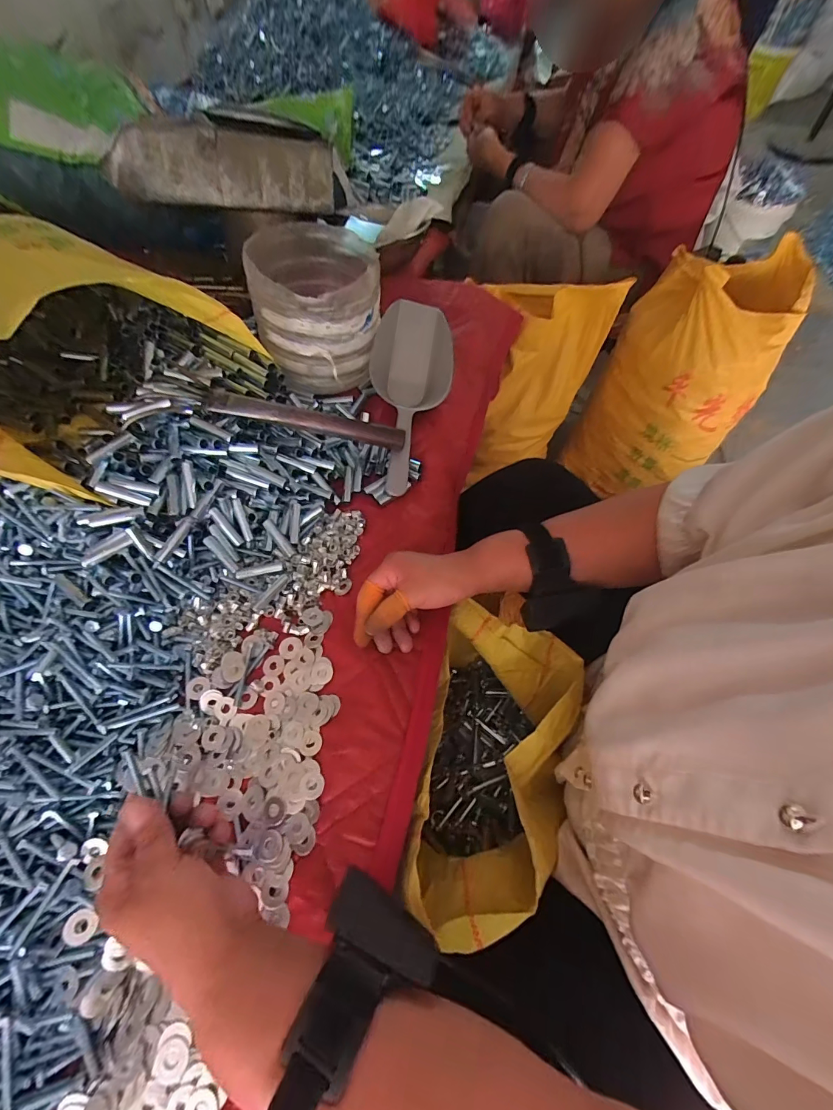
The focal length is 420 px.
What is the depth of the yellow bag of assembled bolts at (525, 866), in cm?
47.9
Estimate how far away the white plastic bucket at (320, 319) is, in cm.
55.4
